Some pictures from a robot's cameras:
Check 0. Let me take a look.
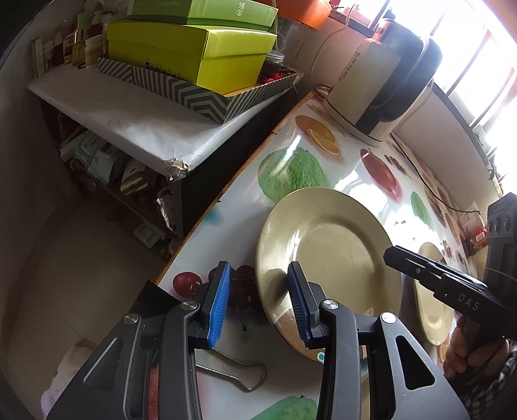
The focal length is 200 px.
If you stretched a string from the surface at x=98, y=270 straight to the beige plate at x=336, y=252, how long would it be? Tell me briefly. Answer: roughly 85.8 centimetres
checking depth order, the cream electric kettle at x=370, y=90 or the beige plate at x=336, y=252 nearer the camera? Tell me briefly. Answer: Looks like the beige plate.
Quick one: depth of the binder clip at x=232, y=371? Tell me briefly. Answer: Around 9.7 centimetres.
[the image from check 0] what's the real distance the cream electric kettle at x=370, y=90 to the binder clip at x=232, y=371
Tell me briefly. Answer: Straight line: 37.8 centimetres.
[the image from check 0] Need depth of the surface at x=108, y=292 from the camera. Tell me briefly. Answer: Somewhere near 57.5 centimetres.
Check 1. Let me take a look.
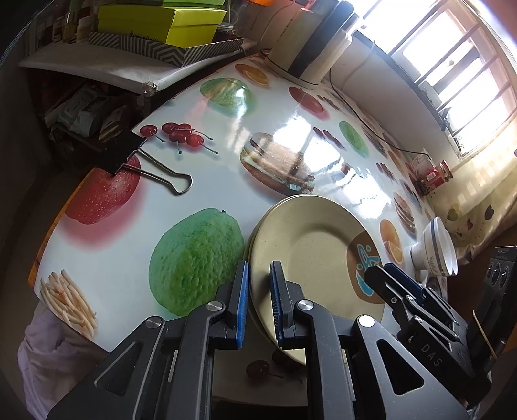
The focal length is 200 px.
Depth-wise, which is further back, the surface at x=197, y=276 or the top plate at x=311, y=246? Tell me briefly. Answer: The top plate at x=311, y=246, I'd say.
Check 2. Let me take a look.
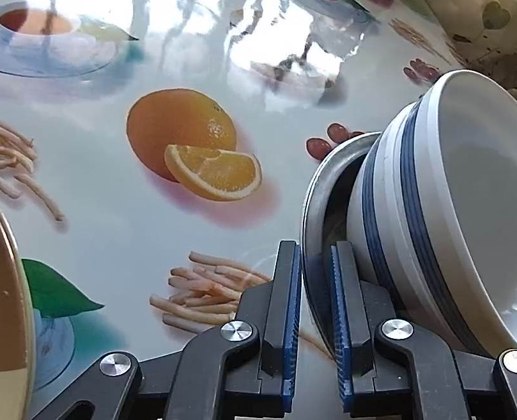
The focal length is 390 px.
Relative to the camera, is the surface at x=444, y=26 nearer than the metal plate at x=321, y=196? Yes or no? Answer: No
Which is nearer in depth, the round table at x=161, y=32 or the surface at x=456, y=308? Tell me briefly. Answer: The surface at x=456, y=308 is closer.
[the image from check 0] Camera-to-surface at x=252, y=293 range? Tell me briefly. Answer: Somewhere near 12.8 centimetres.
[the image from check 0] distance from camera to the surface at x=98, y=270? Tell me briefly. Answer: About 59.6 centimetres from the camera.
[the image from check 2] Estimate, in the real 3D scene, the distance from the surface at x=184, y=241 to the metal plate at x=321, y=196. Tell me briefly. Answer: Estimated: 8.4 centimetres.
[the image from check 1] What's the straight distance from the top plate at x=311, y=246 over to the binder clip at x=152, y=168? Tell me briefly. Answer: Around 15.3 centimetres.
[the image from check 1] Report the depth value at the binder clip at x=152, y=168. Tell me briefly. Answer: About 15.5 centimetres from the camera.
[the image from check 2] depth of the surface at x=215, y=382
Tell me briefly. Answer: Looks like 6.8 centimetres.
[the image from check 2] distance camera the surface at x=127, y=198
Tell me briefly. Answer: Roughly 18.4 centimetres from the viewpoint.
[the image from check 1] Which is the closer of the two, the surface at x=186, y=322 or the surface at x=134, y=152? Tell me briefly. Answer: I'd say the surface at x=186, y=322.
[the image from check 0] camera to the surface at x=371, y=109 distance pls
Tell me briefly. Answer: Approximately 24.6 centimetres.
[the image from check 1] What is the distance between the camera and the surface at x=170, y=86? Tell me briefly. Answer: It's about 24.2 centimetres away.
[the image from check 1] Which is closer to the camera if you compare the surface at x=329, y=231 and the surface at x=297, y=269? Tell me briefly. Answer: It's the surface at x=297, y=269.
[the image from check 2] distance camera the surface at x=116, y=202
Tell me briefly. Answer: Close to 18.1 centimetres.
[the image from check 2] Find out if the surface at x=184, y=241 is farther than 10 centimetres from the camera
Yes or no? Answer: Yes
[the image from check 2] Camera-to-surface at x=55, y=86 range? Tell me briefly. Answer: Roughly 19.0 centimetres.
